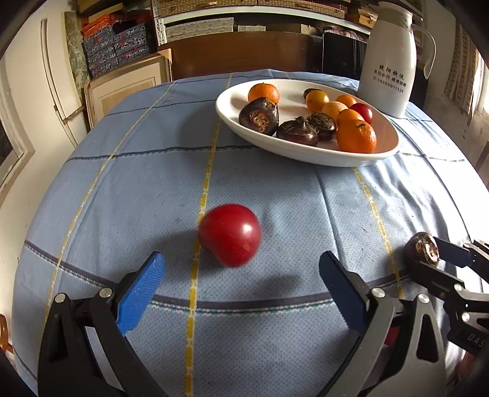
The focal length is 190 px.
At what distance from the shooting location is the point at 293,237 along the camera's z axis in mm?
136

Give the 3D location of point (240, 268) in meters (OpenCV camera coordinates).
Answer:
(-0.002, 0.046, 0.123)

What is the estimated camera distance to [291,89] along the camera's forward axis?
0.298 m

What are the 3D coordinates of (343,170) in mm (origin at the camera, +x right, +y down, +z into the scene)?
(108, -32, 178)

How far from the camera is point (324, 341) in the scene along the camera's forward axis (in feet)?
0.280

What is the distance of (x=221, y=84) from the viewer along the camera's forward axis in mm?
380

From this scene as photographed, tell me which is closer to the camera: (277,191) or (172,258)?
(172,258)

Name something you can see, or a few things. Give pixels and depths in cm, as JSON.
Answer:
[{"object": "red plum-like fruit", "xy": [230, 234], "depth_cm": 10.2}]

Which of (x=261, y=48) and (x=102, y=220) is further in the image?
(x=261, y=48)

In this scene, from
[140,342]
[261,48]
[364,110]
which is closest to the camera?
[140,342]

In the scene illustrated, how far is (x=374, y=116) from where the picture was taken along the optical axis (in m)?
0.222

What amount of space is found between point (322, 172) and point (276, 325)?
147mm

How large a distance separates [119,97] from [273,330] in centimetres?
128.6

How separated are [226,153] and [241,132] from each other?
40 millimetres

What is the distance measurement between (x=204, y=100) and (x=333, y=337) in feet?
1.255

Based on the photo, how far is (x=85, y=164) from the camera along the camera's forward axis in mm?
215

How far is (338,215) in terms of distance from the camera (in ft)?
0.472

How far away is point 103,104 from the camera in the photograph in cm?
83.7
